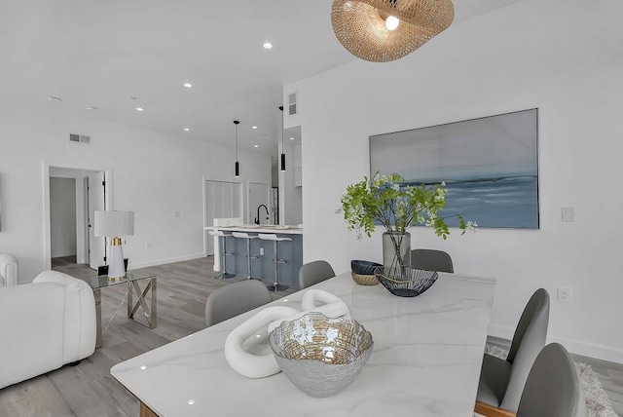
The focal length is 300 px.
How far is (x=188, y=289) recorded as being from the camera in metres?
4.54

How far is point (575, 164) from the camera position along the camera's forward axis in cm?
239

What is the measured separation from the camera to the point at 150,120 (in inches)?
226

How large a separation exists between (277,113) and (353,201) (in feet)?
14.2

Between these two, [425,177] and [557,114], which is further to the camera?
[425,177]

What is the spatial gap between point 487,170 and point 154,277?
345 centimetres

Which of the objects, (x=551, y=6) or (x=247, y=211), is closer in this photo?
(x=551, y=6)

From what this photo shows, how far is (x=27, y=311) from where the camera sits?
6.81 ft

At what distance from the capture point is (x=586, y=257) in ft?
7.77

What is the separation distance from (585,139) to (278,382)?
2920 mm

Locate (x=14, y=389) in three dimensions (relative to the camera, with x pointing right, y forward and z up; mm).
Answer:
(-2059, 2059, -1250)

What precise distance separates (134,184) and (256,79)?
377 centimetres

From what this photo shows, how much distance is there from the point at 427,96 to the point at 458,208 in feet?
3.93

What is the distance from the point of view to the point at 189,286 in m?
4.71

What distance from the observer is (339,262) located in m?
3.74

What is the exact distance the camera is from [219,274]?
559 cm

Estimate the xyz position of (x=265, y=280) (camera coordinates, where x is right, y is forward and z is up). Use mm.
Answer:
(-797, 5129, -1234)

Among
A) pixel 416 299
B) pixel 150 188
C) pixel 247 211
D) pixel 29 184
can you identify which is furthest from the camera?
pixel 247 211

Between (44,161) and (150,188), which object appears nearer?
(44,161)

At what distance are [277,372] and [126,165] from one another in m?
6.44

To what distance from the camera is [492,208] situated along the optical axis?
272 cm

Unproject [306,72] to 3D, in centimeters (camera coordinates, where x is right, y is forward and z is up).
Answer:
(-7, 384, 175)

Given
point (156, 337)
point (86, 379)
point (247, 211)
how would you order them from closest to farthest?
1. point (86, 379)
2. point (156, 337)
3. point (247, 211)
